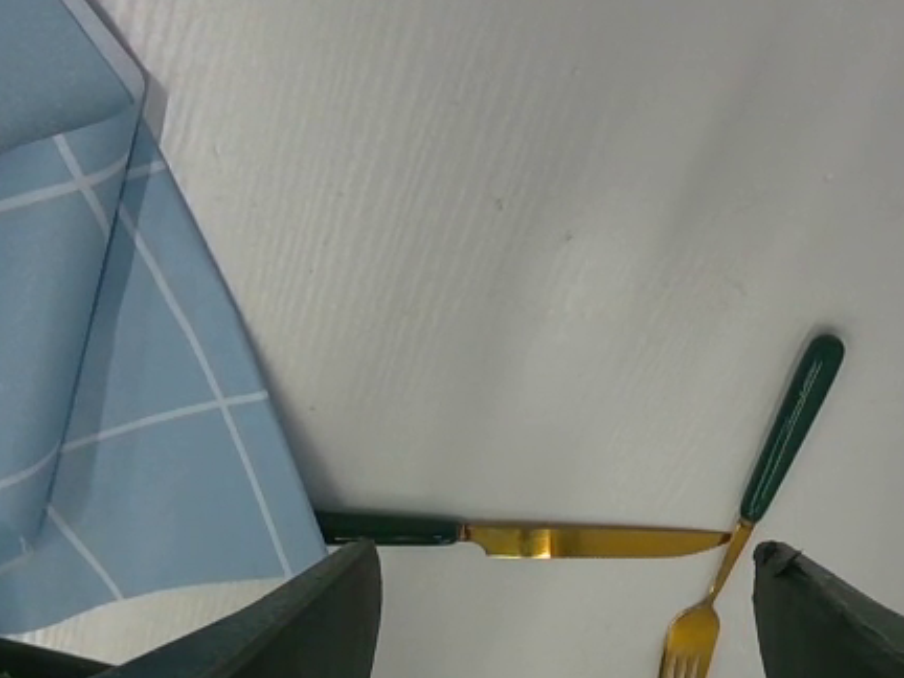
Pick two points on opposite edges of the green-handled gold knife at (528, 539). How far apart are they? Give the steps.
Real span ≈ 16.3 cm
Edges: (320, 529), (711, 549)
Apparent span = sqrt((711 - 320)^2 + (549 - 529)^2) = 392 px
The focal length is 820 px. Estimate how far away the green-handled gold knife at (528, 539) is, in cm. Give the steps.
Distance = focal length * real span / apparent span = 820 * 16.3 / 392 = 34.1 cm
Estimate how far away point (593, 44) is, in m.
0.252
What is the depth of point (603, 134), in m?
0.265
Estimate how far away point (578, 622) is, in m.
0.367
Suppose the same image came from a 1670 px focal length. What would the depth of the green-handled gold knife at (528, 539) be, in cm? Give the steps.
Distance = focal length * real span / apparent span = 1670 * 16.3 / 392 = 69.4 cm
